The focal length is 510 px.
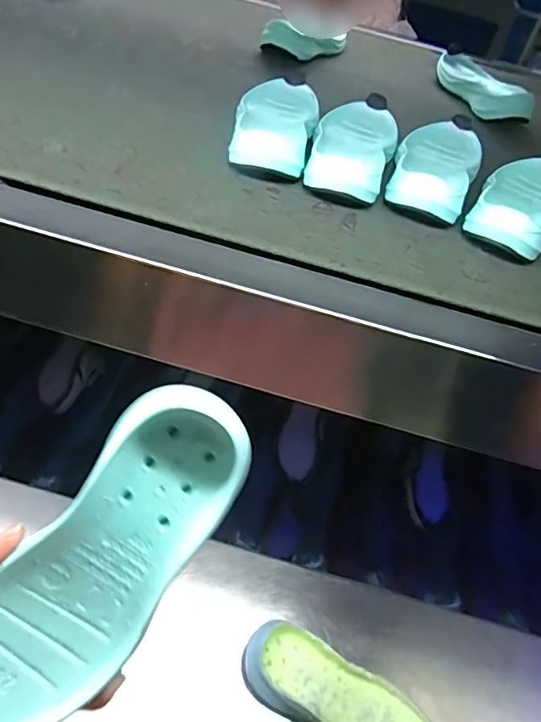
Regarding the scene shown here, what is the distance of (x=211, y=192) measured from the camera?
42.4 cm

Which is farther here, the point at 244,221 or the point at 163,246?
the point at 244,221

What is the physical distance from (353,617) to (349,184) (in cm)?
50.3

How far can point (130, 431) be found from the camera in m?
0.25

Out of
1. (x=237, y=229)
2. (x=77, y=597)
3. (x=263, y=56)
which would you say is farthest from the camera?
(x=263, y=56)

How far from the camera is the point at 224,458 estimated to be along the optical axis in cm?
26.5

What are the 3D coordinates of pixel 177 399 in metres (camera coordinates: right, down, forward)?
(-0.046, 0.019, 0.250)

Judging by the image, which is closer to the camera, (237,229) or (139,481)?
(139,481)

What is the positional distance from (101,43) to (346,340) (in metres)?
0.52

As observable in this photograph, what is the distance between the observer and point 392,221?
0.45 metres

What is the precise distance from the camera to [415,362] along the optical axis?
789 millimetres

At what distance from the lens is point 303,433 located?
792mm

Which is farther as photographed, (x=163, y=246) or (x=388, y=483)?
(x=388, y=483)

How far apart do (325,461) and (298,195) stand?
0.50 m

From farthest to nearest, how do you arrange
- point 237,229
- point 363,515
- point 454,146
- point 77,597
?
point 363,515, point 454,146, point 237,229, point 77,597

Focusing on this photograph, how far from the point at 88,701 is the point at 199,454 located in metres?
0.13

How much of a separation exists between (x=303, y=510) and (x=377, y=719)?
302 mm

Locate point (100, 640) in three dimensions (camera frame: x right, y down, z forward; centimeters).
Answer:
(-8.7, 14.2, 25.9)

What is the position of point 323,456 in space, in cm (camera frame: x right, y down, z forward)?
(8.7, 15.8, 84.1)

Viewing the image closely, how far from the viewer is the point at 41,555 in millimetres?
254

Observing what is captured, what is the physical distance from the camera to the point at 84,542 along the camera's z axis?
0.26m

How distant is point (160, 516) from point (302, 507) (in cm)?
56.3

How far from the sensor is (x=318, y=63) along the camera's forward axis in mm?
708
